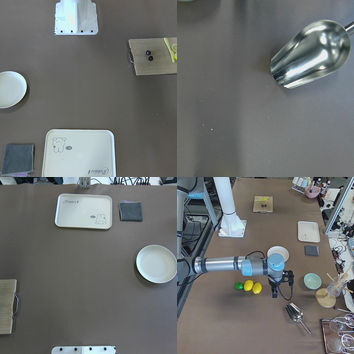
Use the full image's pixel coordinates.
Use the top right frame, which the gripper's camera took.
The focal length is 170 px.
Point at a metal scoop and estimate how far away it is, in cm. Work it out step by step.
Pixel: (312, 55)
Edges: (307, 26), (336, 70)
Size in pixels = sqrt((336 - 307)^2 + (70 - 26)^2) = 53 px
Real size: about 9.7 cm
Distance = focal length * real size / size in pixels = 170 * 9.7 / 53 = 31.1 cm
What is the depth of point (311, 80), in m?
0.322
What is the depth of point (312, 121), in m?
0.339
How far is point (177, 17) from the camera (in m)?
0.353
